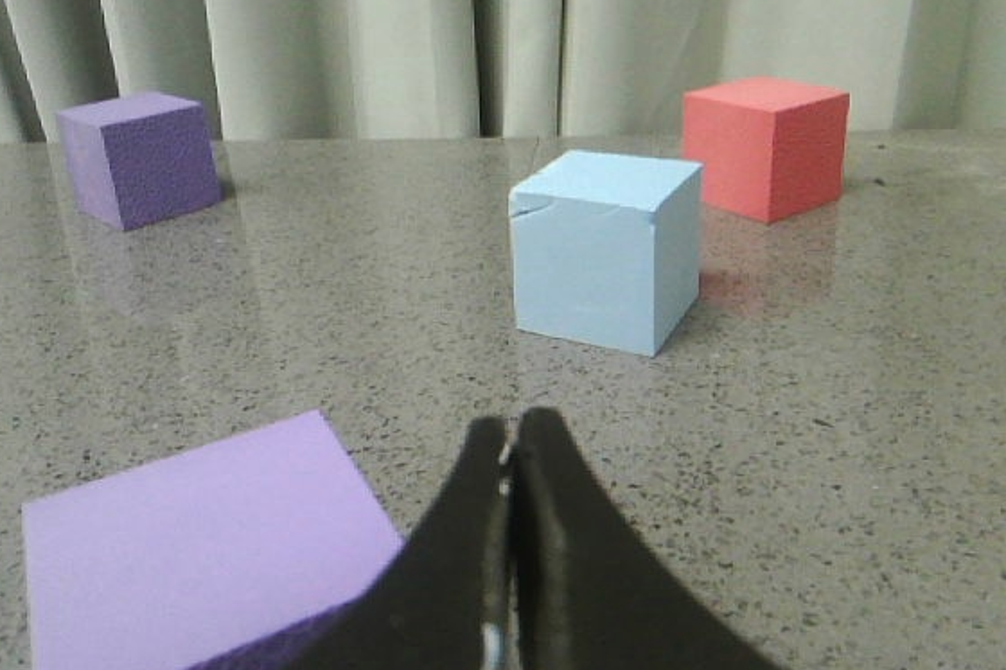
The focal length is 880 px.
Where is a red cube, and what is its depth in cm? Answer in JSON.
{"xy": [766, 146], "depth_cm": 44.7}
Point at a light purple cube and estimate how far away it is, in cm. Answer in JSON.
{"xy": [198, 548], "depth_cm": 16.2}
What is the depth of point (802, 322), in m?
0.358
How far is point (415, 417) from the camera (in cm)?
30.7
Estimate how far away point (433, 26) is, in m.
0.616
